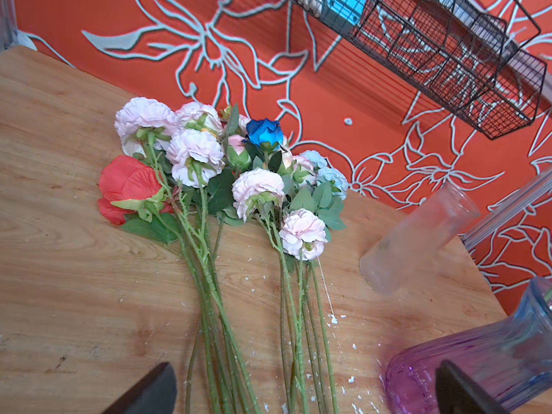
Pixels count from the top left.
Q: If the gripper is at the image centre, which way, left or right, must it move in the image to get away from the purple vase?
A: left
Q: Sweeping your eyes right to left across the picture, which one do you see second, the red rose at (127, 178) or the purple vase?
A: the red rose
Q: To tow the red rose at (127, 178) closer to the centre of the photo, which side of it should the rope be tied to, right or left?
A: right
